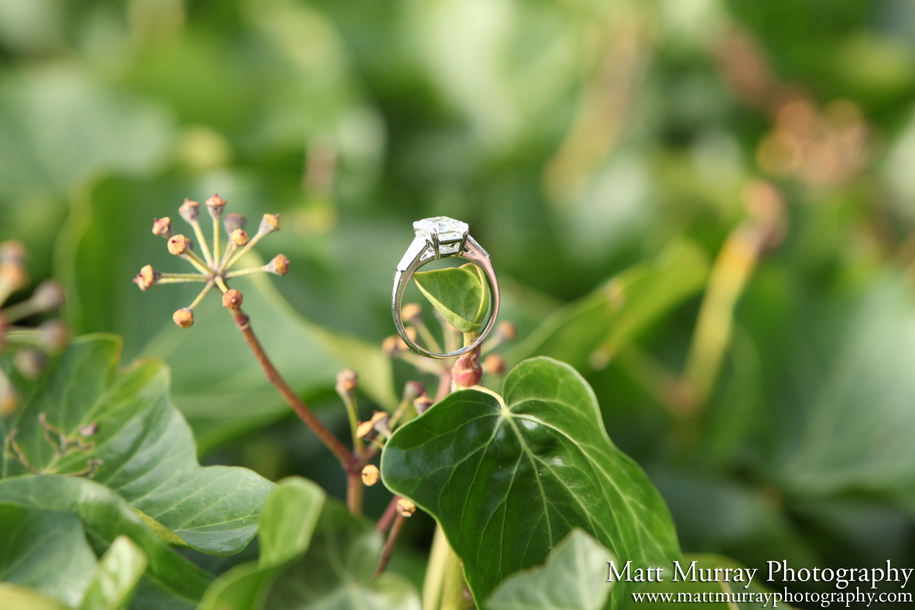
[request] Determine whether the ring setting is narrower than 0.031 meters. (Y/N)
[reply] Y
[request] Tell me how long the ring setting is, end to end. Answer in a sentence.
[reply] It measures roughly 0.025 meters.
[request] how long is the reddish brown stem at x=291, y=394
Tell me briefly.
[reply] About 0.036 meters, I think.
